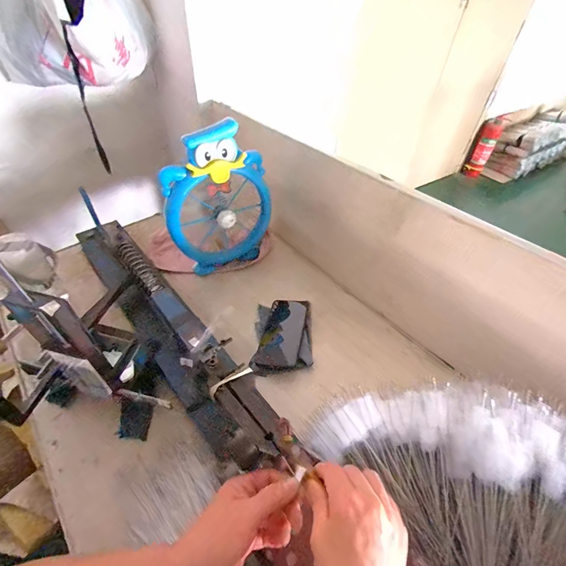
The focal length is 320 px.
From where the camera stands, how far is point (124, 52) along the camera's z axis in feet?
2.50

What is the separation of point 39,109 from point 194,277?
2.261ft

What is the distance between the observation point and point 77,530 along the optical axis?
17.00 inches

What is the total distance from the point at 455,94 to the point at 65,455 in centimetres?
261.9

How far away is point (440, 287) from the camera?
1.857ft

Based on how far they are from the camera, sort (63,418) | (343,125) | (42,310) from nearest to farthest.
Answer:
(42,310), (63,418), (343,125)

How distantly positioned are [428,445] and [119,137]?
1299mm

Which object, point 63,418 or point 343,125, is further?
point 343,125

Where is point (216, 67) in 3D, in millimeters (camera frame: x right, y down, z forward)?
(-180, -588, 874)

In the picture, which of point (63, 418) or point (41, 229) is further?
point (41, 229)

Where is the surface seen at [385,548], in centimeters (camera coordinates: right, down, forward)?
(8.2, 21.2, 25.6)

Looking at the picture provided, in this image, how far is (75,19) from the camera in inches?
23.07

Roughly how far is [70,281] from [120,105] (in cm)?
61.8

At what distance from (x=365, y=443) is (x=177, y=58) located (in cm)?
120.1

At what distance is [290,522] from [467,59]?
8.260 ft

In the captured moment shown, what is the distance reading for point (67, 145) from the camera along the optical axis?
42.81 inches

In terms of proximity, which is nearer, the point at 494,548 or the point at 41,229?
the point at 494,548

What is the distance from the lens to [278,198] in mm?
810

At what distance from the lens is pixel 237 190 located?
2.260 ft

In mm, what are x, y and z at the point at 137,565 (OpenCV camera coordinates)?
(-122, 237, 269)

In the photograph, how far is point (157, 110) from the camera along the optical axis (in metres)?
1.16

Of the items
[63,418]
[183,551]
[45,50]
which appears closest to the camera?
[183,551]

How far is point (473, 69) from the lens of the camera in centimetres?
200.0
